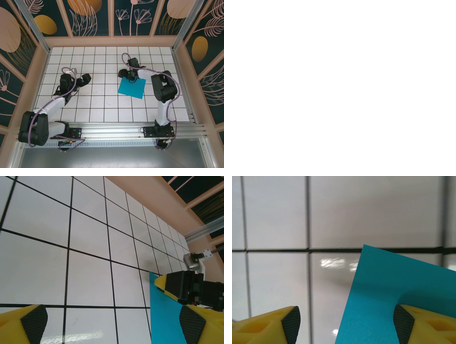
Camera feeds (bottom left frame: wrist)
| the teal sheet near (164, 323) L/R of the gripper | right |
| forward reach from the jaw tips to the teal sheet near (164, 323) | 0.180 metres |
